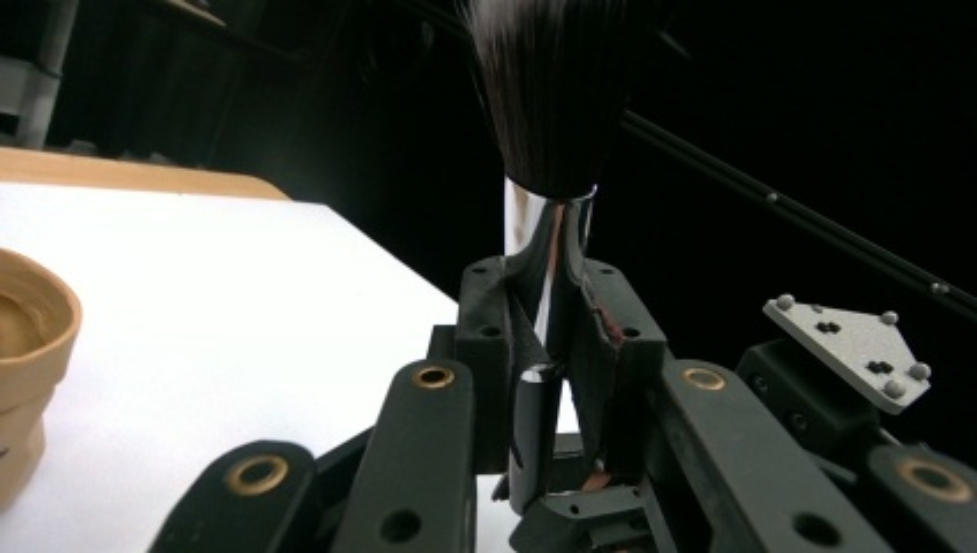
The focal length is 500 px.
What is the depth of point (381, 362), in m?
0.38
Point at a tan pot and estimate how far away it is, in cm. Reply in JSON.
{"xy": [38, 302], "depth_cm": 17.1}
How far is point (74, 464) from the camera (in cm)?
19.9
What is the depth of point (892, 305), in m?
0.98
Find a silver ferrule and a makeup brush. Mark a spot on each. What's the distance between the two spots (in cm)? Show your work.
Silver ferrule: pixel (547, 224), depth ~ 8.3 cm
Makeup brush: pixel (558, 49), depth ~ 6.5 cm
Gap in the image plane ~ 2.1 cm
Depth gap = 8.3 - 6.5 = 1.8 cm
Straight-line distance = sqrt(gap in the image plane**2 + depth gap**2) = sqrt(2.1**2 + 1.8**2) = 2.8 cm
